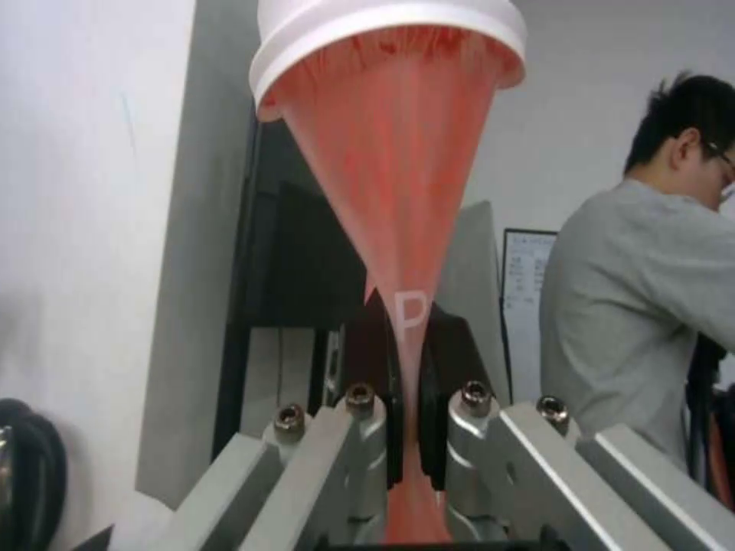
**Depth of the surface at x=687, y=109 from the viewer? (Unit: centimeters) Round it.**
90cm.

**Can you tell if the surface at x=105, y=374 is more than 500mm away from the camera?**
Yes.

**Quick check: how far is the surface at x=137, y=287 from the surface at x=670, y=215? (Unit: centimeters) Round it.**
107cm.

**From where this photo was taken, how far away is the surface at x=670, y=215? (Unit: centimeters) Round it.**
75cm.

